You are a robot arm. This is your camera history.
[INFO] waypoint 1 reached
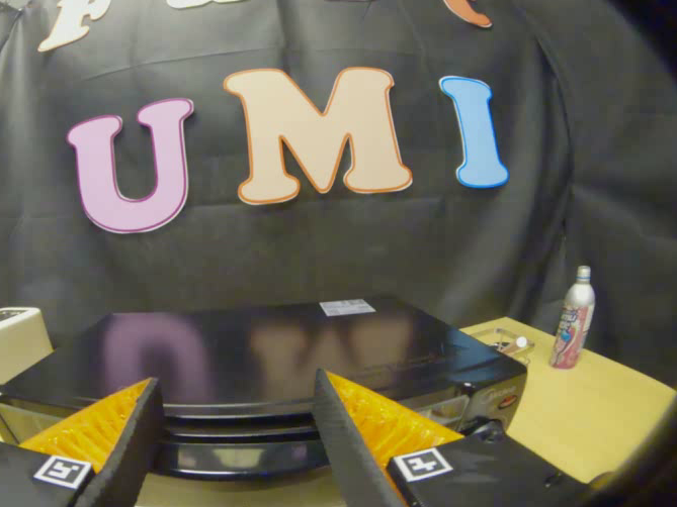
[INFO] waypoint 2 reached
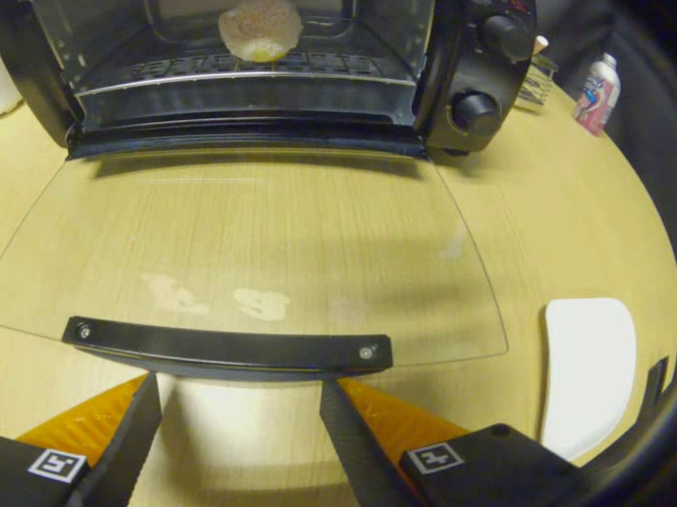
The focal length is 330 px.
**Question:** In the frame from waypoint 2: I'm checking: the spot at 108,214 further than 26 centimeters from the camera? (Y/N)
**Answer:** N

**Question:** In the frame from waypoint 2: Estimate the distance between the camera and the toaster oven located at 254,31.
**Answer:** 16 centimeters

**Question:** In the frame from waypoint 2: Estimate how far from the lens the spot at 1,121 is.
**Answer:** 22 centimeters

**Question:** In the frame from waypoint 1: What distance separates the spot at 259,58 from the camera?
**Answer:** 59 centimeters

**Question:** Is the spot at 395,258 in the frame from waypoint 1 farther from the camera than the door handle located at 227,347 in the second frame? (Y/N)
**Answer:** Y

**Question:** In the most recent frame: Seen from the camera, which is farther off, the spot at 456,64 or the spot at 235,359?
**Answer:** the spot at 456,64

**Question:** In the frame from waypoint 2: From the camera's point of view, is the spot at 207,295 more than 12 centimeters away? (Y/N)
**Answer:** Y

